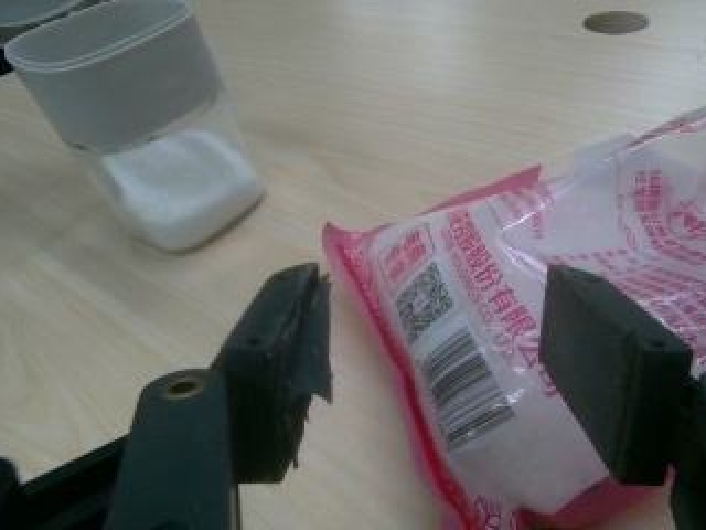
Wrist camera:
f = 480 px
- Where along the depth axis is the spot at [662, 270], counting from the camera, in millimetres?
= 131
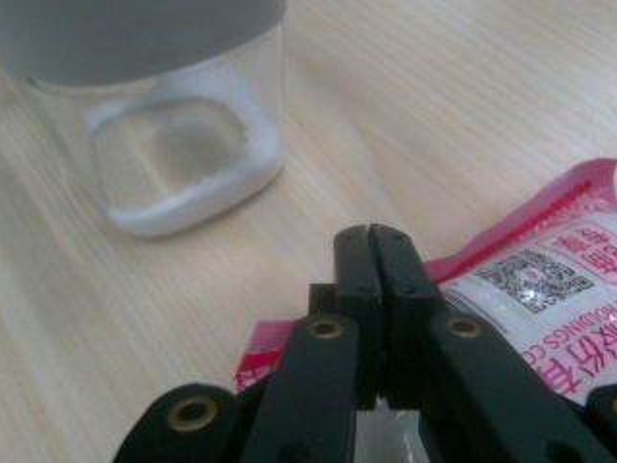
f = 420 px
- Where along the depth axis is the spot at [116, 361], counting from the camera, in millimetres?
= 130
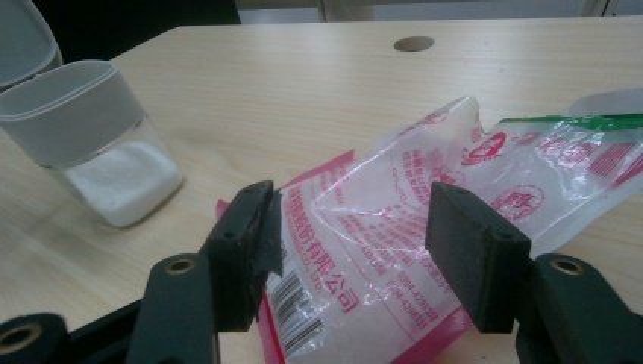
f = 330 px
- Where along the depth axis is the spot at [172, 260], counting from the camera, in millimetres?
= 68
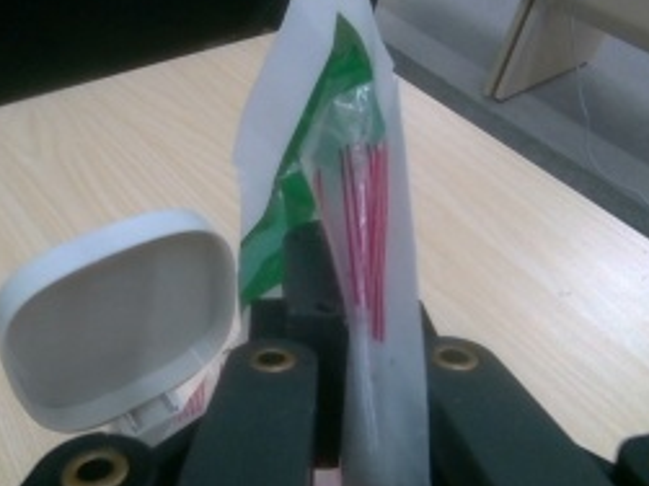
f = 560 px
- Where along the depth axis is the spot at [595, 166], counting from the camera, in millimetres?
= 1670
